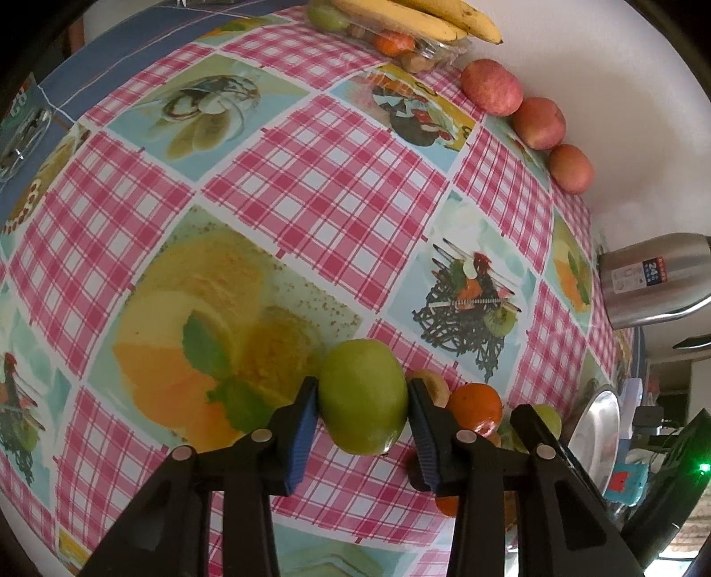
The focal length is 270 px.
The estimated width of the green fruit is 3.6 centimetres.
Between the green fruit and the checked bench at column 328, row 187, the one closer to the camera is the green fruit.
